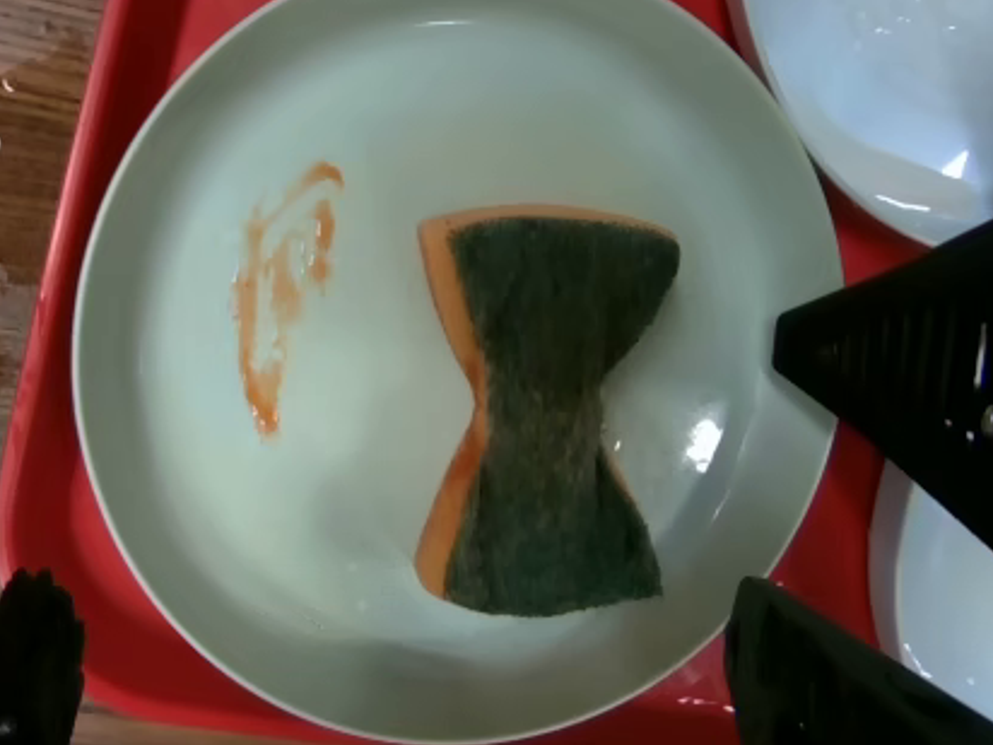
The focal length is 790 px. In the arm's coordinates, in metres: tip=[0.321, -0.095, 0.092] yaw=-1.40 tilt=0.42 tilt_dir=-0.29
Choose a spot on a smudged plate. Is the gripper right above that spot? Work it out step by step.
Smudged plate: at (353, 512)
Going straight down, the gripper lands at: (319, 452)
Error right in the picture ≈ 0.008 m
Error up in the picture ≈ -0.016 m
Picture right, in the arm's axes = (cos(yaw), sin(yaw)) = (cos(-1.40), sin(-1.40)) = (0.170, -0.985)
Picture up, in the arm's axes = (-sin(yaw), cos(yaw)) = (0.985, 0.170)
Move = error right × picture right + error up × picture up = 0.008 × (0.170, -0.985) + (-0.016) × (0.985, 0.170) = (-0.014, -0.011) m
Target = tip + move = (0.321, -0.095) + (-0.014, -0.011) = (0.307, -0.106) m
Length of the move = √((-0.014)² + (-0.011)²) = 0.018 m
Lined up (within 0.02 m)? 0.018 < 0.02, so yes
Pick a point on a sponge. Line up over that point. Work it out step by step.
Sponge: at (548, 415)
Going straight down, the gripper lands at: (319, 452)
Error right in the picture ≈ 0.044 m
Error up in the picture ≈ 0.015 m
Picture right, in the arm's axes = (cos(yaw), sin(yaw)) = (cos(-1.40), sin(-1.40)) = (0.170, -0.985)
Picture up, in the arm's axes = (-sin(yaw), cos(yaw)) = (0.985, 0.170)
Move = error right × picture right + error up × picture up = 0.044 × (0.170, -0.985) + 0.015 × (0.985, 0.170) = (0.022, -0.041) m
Target = tip + move = (0.321, -0.095) + (0.022, -0.041) = (0.343, -0.136) m
Length of the move = √(0.022² + (-0.041)²) = 0.047 m
Lined up before moving (within 0.02 m)? 0.047 ≥ 0.02, so no
